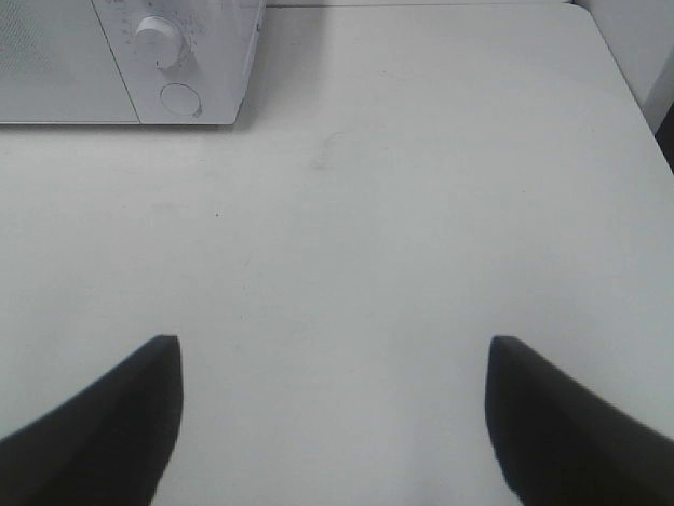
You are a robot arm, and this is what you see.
Between the microwave @ (121, 58) and the surface at (345, 397), the object deeper in the scene is the microwave @ (121, 58).
The camera sees the surface at (495, 391) at a depth of 0.117m.
When the surface at (569, 311) and the surface at (600, 149) are compared by distance to the camera, the closer is the surface at (569, 311).
Of the surface at (553, 429) and the surface at (206, 116), the one sitting further away is the surface at (206, 116).
The distance from the microwave @ (121, 58) to the surface at (345, 397) is 0.337m.
